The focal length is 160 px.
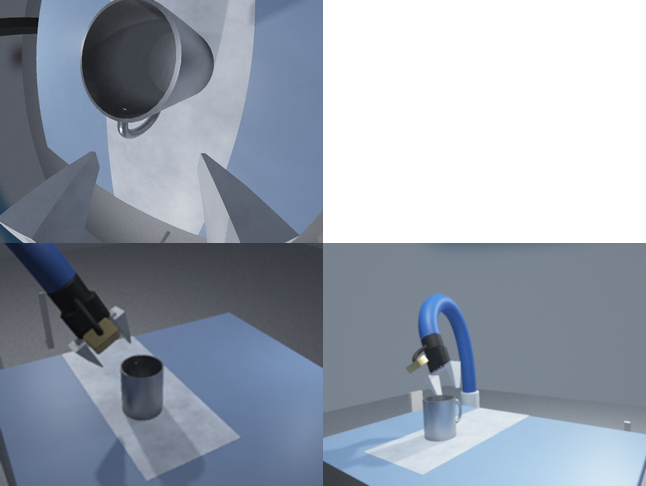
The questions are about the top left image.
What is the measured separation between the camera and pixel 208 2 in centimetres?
15.1

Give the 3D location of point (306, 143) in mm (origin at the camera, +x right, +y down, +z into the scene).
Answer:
(183, 25, 139)

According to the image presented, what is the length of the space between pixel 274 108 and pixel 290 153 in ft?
0.21

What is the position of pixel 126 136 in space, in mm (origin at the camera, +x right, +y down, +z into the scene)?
(-33, 14, 147)

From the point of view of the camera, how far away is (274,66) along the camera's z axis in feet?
0.46

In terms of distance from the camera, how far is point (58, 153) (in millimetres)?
460

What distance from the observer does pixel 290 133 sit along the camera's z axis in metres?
0.15

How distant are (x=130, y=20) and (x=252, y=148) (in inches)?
7.85

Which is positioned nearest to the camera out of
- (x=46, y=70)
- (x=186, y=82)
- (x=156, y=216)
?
(x=186, y=82)

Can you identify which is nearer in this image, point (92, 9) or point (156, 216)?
point (92, 9)

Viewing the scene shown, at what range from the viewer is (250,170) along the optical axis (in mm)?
185

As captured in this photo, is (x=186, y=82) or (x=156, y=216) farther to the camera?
(x=156, y=216)

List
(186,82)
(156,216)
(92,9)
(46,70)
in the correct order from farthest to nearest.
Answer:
(46,70)
(156,216)
(92,9)
(186,82)

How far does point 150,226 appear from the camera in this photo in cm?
188.3

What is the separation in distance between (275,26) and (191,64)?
0.13m

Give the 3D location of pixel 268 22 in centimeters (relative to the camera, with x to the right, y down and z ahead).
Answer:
(12.0, -11.2, 12.8)

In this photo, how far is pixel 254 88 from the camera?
15.9 centimetres

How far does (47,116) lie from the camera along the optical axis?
42.9 centimetres

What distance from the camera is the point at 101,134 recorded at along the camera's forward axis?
305 millimetres

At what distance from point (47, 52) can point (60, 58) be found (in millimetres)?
93

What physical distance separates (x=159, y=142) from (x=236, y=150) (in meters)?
0.11

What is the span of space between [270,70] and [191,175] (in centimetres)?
18.3
